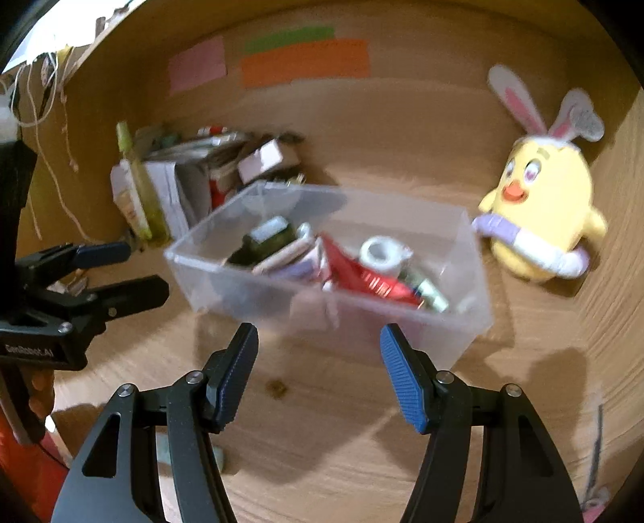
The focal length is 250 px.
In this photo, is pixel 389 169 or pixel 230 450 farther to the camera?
pixel 389 169

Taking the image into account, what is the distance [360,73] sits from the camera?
0.270 m

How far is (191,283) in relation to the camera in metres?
0.214

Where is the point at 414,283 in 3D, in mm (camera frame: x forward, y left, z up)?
(232, -96, -16)

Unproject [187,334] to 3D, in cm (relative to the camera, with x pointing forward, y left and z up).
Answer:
(22.2, 13.2, -6.8)

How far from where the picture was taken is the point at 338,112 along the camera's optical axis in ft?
1.045

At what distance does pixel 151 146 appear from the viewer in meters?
0.366

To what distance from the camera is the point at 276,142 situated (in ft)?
1.046

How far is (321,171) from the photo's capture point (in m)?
0.387

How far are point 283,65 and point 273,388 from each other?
421 mm

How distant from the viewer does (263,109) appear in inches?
13.60

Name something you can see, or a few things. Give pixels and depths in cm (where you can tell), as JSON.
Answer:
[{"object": "red packet", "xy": [362, 277], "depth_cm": 19.1}, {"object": "white tape roll", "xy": [382, 251], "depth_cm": 22.2}, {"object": "clear plastic bin", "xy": [225, 281]}]

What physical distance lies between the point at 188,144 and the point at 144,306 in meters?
0.321

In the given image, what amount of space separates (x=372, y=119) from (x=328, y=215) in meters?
0.167

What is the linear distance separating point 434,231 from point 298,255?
158mm

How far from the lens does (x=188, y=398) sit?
0.202 ft

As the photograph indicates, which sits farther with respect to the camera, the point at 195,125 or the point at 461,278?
the point at 195,125

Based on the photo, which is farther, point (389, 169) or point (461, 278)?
point (389, 169)
